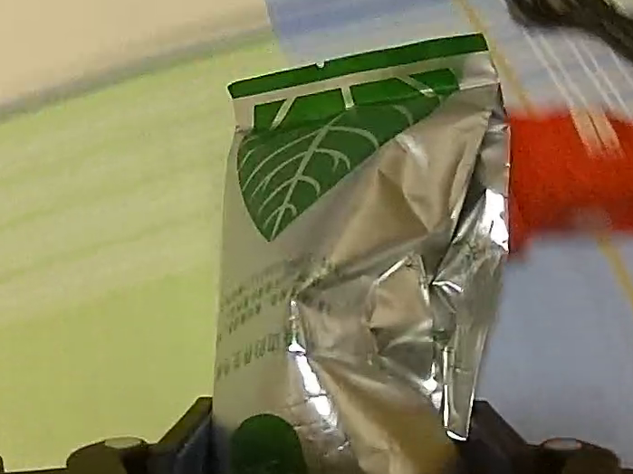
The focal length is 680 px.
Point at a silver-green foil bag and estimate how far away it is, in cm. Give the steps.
Location: (366, 237)
Endpoints: (218, 316), (491, 319)
Size in the image = √((491 - 218)² + (319 - 316)²) = 273 px
Actual size ≈ 5.5 cm
Depth = focal length · actual size / size in the image = 680 · 5.5 / 273 = 13.7 cm
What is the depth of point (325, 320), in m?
0.124
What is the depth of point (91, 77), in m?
0.216
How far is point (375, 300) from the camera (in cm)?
12.6
